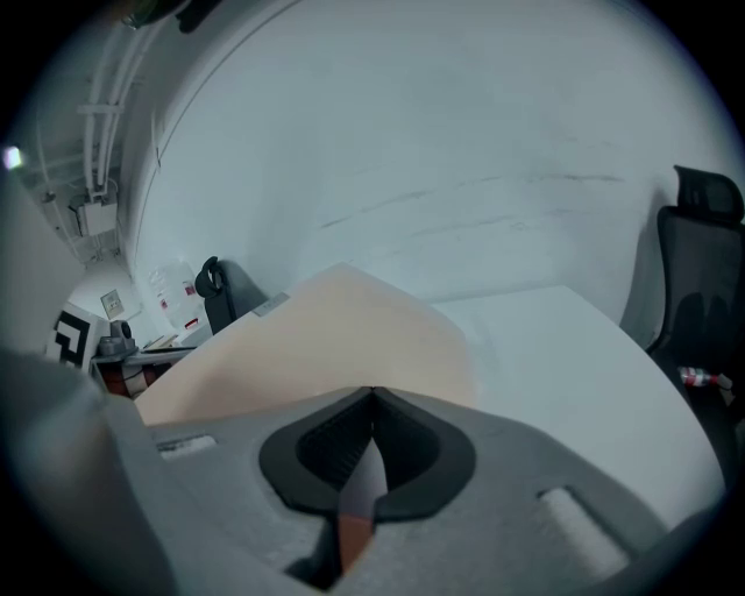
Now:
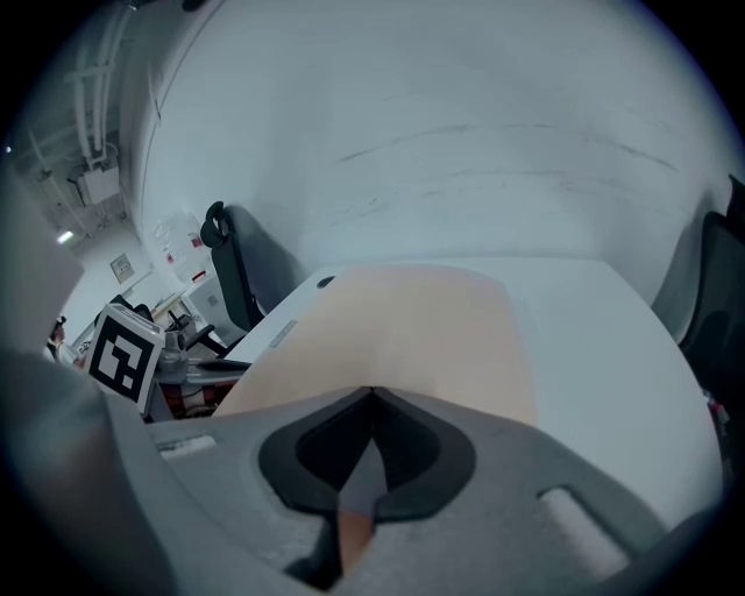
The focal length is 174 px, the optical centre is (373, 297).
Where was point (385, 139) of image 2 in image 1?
[356, 209]
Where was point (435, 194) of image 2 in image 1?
[401, 253]
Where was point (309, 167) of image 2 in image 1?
[294, 232]
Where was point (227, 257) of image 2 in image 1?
[220, 307]
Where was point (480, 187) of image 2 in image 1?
[437, 243]
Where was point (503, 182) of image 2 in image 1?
[457, 235]
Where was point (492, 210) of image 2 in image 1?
[451, 260]
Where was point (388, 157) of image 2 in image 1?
[359, 224]
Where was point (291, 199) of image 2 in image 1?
[280, 259]
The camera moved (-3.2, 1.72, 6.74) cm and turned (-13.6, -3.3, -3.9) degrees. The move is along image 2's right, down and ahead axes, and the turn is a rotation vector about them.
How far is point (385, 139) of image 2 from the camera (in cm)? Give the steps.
In image 1: (356, 209)
Lens distortion: too large to triangulate
Depth ~ 33.6 cm
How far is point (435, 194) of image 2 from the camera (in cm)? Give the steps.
In image 1: (401, 253)
Lens distortion: too large to triangulate
Depth ~ 38.0 cm
